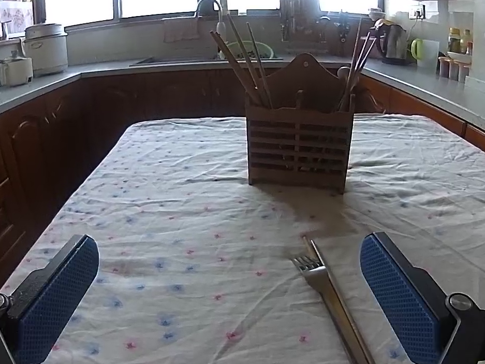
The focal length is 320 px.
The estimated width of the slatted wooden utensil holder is 0.14m.
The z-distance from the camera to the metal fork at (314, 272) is 0.26m.
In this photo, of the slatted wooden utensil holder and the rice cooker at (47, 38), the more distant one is the rice cooker.
